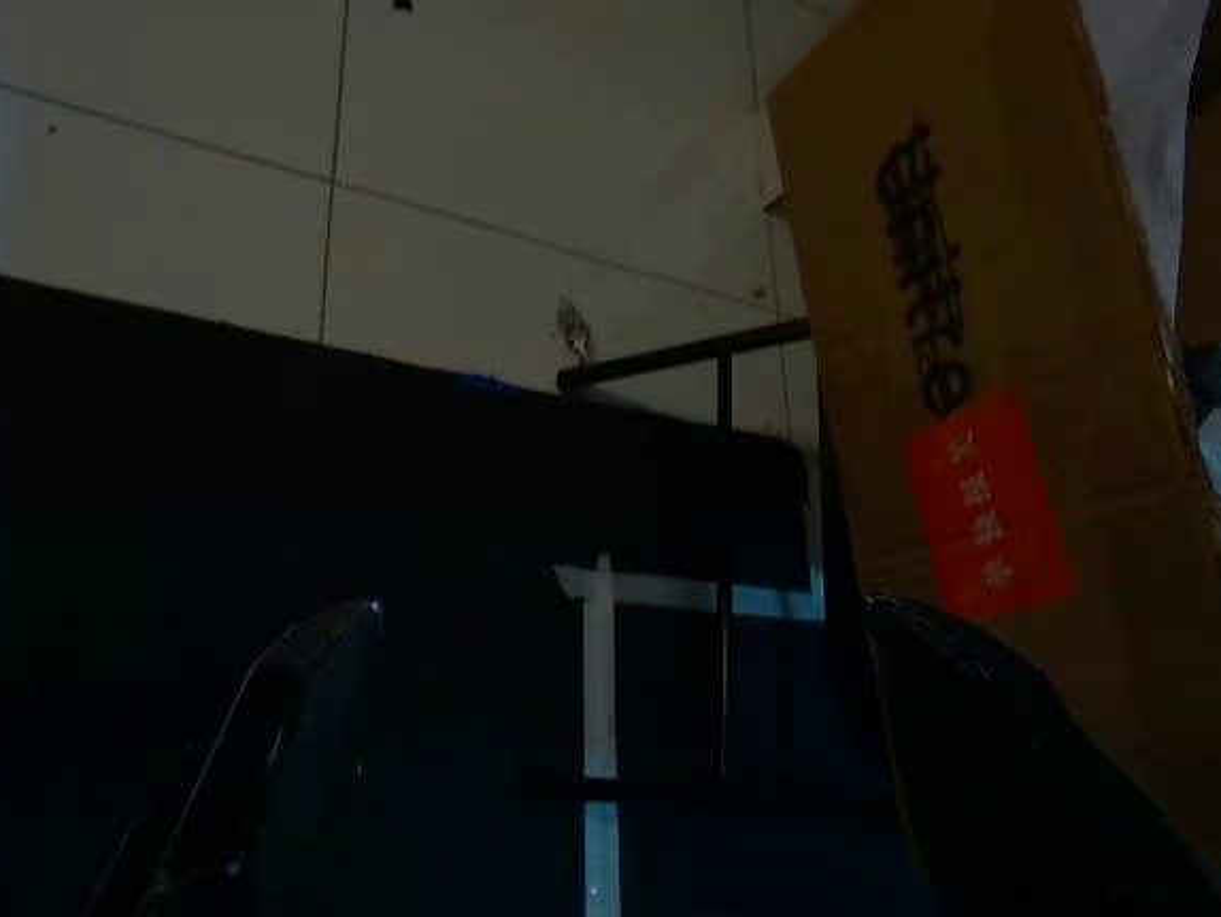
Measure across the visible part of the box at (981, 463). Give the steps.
Real size: about 18.1 cm
Endpoints: (845, 502), (1189, 404)
Size in pixels = sqrt((1189 - 845)^2 + (502 - 404)^2) = 358 px
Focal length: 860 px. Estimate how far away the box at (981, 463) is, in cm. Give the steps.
Depth = focal length * real size / size in pixels = 860 * 18.1 / 358 = 43.5 cm
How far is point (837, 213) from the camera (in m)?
0.504
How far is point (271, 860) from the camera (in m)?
0.068
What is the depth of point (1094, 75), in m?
0.366
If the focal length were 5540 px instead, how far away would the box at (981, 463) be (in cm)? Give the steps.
Depth = focal length * real size / size in pixels = 5540 * 18.1 / 358 = 280.1 cm
